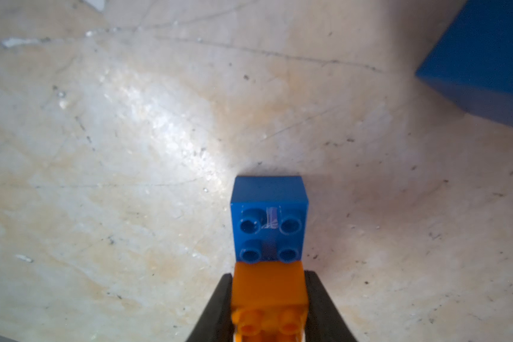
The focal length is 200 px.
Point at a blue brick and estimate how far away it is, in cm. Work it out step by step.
Pixel: (270, 201)
Endpoints: (232, 219), (306, 219)
Span in pixels = 306 - 232 = 74 px
True span ≈ 3.1 cm
Depth = focal length × true span / span in pixels = 200 × 3.1 / 74 = 8.4 cm
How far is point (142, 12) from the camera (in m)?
0.066
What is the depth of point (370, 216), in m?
0.111
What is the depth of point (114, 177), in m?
0.095
